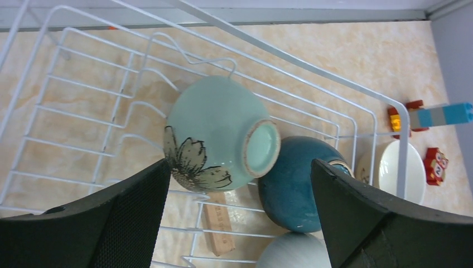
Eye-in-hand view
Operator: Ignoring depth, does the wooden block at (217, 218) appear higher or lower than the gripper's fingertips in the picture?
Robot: lower
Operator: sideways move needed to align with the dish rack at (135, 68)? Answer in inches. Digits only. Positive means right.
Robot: -4.8
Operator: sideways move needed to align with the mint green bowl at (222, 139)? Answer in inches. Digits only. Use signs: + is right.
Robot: -0.6
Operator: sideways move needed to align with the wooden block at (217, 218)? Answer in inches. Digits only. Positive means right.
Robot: -1.1
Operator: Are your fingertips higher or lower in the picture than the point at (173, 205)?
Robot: higher
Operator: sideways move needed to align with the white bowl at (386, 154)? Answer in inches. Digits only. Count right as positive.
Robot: 8.7
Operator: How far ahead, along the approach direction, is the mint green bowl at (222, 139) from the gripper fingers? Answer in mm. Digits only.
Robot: 40
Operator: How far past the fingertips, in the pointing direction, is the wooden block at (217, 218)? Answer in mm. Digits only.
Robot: 27
